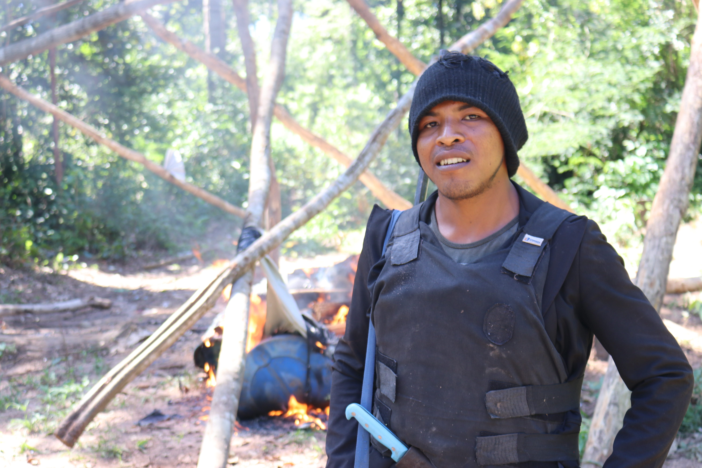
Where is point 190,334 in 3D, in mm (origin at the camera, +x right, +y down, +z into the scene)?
(-1752, 1096, 5895)

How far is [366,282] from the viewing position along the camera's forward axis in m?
1.48

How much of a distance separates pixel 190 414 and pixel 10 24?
3.10 meters

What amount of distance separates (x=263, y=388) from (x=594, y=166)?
727 cm

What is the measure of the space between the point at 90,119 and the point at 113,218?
7.26 ft

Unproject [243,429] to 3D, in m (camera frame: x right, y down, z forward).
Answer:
(-0.74, 1.34, 3.72)

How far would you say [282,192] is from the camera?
14008mm

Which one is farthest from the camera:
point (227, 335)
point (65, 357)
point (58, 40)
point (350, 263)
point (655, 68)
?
point (655, 68)

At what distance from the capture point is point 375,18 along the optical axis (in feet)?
15.0

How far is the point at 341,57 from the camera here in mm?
15398

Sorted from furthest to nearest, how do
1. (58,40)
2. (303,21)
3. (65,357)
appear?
(303,21) > (65,357) > (58,40)

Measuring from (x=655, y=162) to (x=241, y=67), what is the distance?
1279 cm

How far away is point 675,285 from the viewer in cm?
436

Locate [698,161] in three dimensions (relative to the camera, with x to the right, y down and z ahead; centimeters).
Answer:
(583, -122, 908)

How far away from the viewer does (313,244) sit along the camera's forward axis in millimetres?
12031

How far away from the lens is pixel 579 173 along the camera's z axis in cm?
890

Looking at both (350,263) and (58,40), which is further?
(350,263)

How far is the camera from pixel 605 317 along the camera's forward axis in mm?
1143

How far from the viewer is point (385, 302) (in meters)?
1.33

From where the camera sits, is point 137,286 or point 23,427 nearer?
point 23,427

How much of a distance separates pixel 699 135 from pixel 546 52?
6.59 meters

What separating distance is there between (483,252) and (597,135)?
8.03 m
